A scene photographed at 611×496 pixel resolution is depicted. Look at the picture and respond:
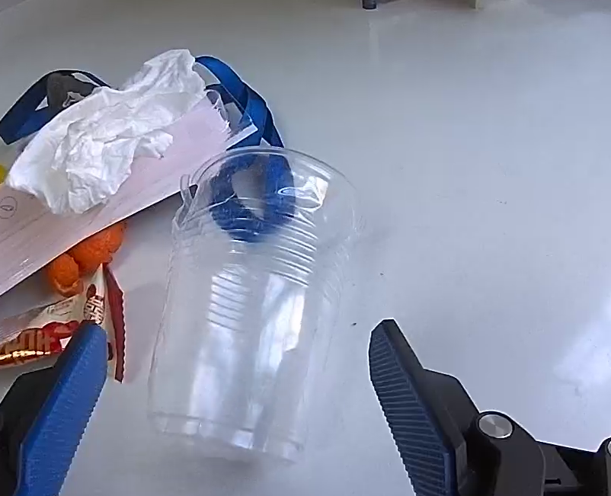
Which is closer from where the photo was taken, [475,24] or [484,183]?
[484,183]

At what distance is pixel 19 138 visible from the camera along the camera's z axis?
0.265 metres

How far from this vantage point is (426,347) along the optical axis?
175 millimetres

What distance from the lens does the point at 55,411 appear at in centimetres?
7.7

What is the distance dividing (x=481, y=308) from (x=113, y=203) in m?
0.161

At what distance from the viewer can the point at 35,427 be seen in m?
0.069

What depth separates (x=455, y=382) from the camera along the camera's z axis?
9.4 centimetres

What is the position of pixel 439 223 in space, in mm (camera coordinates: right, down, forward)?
(62, -11, 211)

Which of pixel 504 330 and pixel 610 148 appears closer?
pixel 504 330

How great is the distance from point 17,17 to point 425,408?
53.6 centimetres

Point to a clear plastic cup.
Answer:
[251,302]

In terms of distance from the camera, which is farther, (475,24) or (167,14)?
(167,14)

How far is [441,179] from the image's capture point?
22.8 centimetres

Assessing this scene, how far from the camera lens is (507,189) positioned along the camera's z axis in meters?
0.221

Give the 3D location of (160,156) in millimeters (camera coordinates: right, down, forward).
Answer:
(-58, -37, 179)

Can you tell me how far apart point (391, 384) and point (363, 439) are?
0.204ft

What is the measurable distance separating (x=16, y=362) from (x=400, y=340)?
0.137 metres

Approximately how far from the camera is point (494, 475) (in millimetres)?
68
